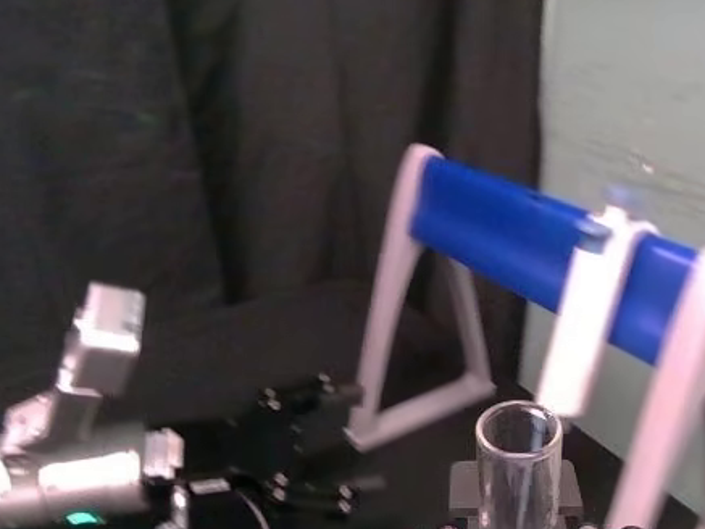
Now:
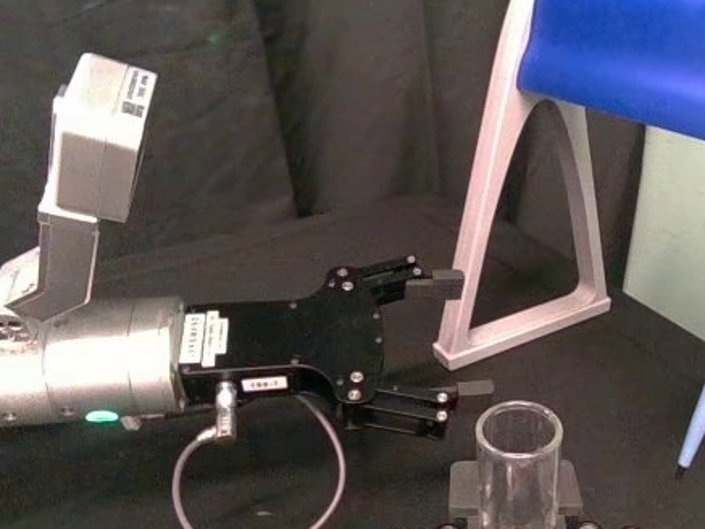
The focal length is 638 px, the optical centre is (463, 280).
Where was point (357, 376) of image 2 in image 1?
[280, 478]
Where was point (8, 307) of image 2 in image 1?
[19, 446]
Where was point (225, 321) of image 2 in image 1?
[179, 440]
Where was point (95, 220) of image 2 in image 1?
[98, 394]
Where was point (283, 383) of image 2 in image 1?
[224, 484]
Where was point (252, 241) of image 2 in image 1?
[187, 328]
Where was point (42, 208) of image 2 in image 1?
[60, 386]
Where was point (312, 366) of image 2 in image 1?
[246, 471]
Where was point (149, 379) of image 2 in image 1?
[122, 491]
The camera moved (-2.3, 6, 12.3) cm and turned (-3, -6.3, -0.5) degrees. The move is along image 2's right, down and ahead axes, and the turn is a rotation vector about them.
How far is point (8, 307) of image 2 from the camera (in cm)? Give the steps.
Match in image 1: (19, 446)
Lens distortion: small
Without the rotation = (19, 446) rotated by (3, 6.3, 0.5) degrees = (119, 398)
Parallax in x = 119 − 8 = 111 px
Pixels from centre = 119 − 463 = -344 px
Depth = (focal length × move right − pixels from centre × move ahead) ÷ parallax = (638 × (-2.3) − (-344) × 12.3) ÷ 111 = (-1467.4 − (-4231.2)) ÷ 111 = 2763.8 ÷ 111 = 24.9 cm
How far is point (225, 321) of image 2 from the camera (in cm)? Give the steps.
Match in image 1: (179, 440)
Lens distortion: small
Without the rotation = (179, 440) rotated by (3, 6.3, 0.5) degrees = (261, 397)
Parallax in y = 397 − 321 = 76 px
Pixels from centre = 397 − 280 = 117 px
Depth = (focal length × move down − pixels from centre × move ahead) ÷ parallax = (638 × 6 − 117 × 12.3) ÷ 76 = (3828 − 1439.1) ÷ 76 = 2388.9 ÷ 76 = 31.4 cm
